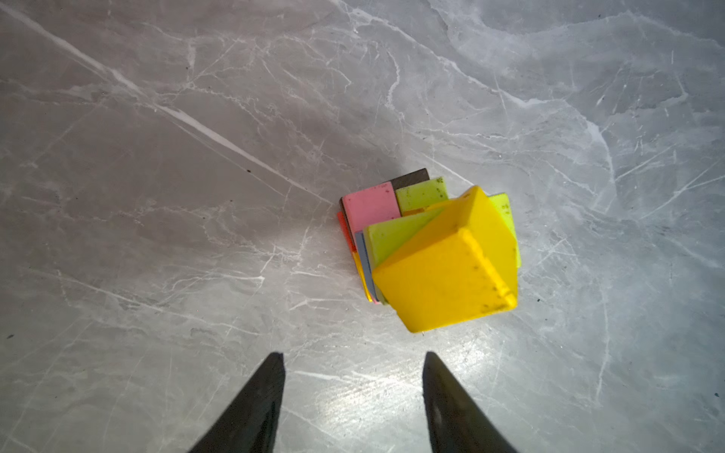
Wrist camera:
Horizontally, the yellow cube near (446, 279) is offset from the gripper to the right.
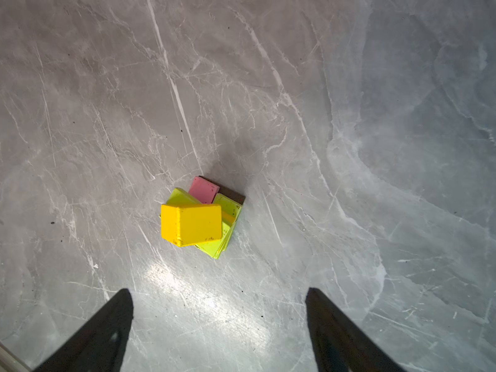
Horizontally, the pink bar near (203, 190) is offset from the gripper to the left.
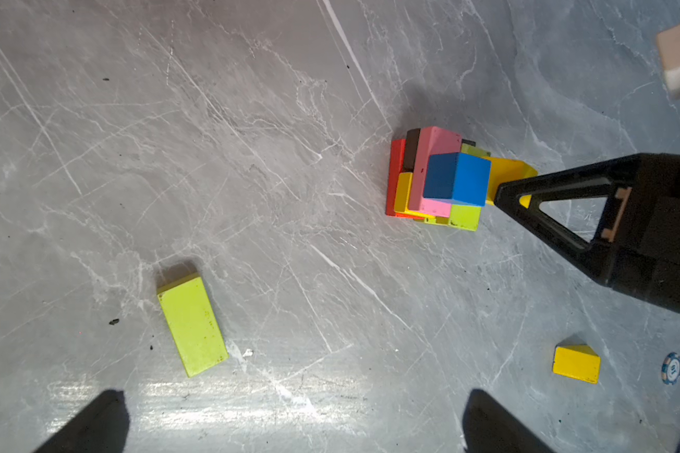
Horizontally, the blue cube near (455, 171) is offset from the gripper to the right.
